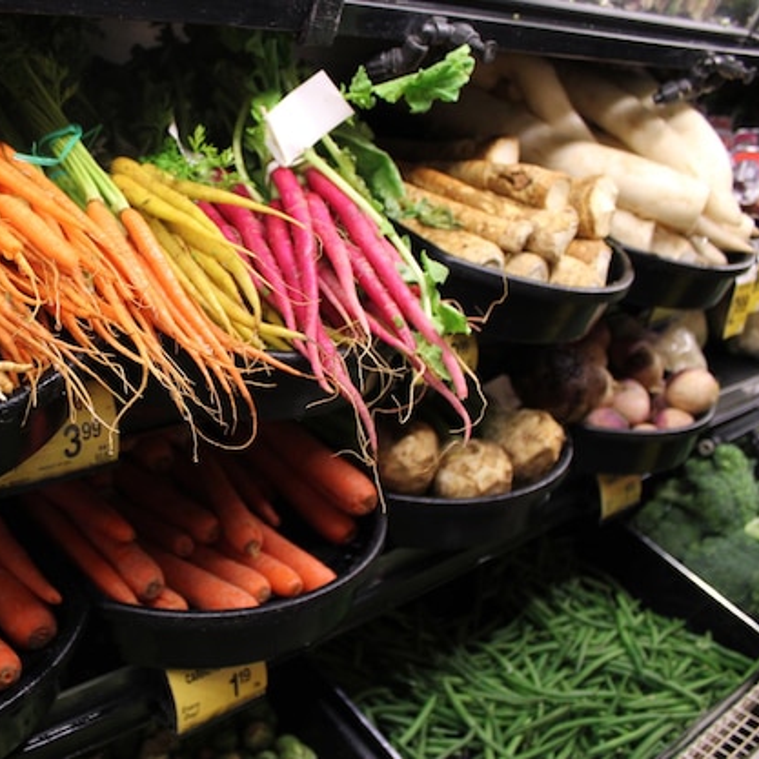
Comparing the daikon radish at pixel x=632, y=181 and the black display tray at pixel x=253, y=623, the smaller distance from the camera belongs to the black display tray.
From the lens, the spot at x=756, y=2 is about one hundred sixty-three centimetres away.
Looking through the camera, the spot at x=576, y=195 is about one hundred fifty-two centimetres away.
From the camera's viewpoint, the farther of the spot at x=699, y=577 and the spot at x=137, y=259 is the spot at x=699, y=577.
